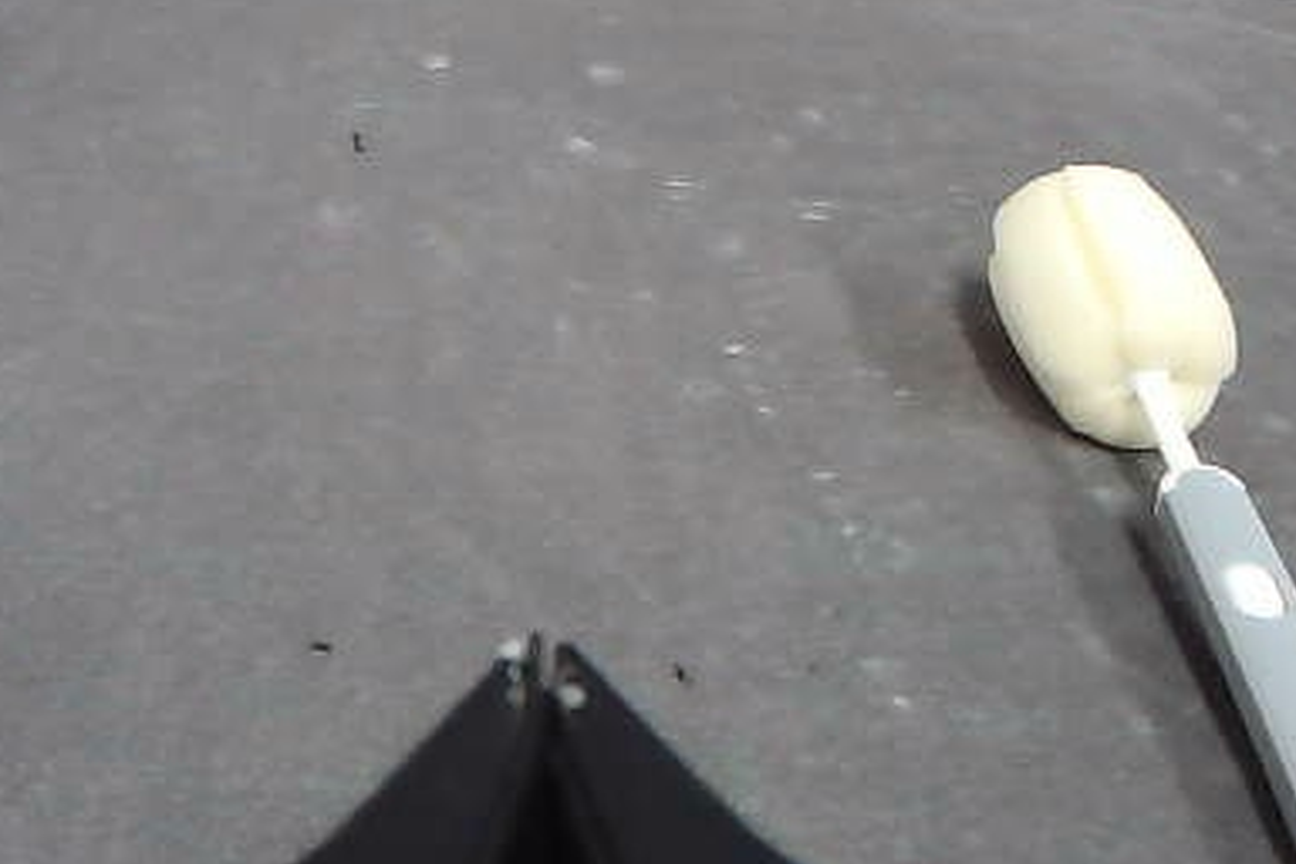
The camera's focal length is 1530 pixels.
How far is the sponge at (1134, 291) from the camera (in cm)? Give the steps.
True size: about 5.1 cm
Opposite edges: (1018, 350), (1202, 258)
Apparent size = sqrt((1202 - 1018)^2 + (350 - 258)^2) = 206 px
Depth = focal length * true size / apparent size = 1530 * 5.1 / 206 = 37.9 cm
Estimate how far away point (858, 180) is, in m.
0.522
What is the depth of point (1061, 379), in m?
0.395
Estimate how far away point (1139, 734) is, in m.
0.308
